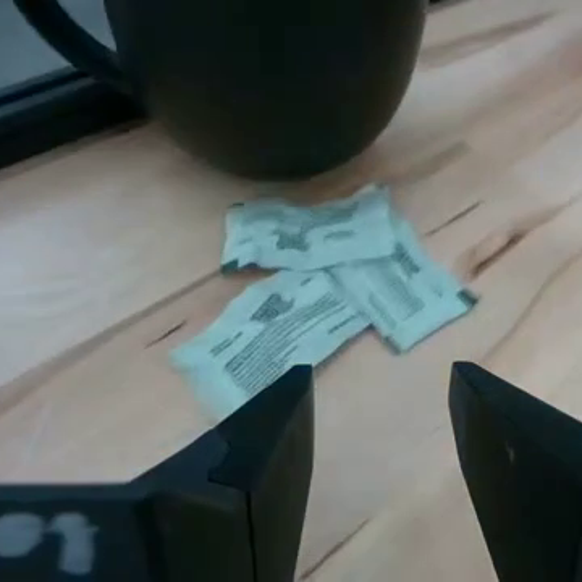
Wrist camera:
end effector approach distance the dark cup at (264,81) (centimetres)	6
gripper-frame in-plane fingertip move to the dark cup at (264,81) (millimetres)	left: 31, up: 62
